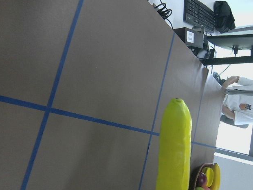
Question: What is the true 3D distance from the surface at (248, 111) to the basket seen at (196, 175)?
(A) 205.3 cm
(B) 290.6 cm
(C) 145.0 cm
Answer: (C)

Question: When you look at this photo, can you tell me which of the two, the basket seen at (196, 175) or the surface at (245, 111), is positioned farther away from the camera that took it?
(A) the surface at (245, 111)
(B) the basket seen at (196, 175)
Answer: (A)

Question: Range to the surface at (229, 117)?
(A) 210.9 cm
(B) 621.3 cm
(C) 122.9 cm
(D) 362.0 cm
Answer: (A)

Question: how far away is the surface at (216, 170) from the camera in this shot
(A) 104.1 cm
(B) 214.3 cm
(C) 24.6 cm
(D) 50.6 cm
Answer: (A)

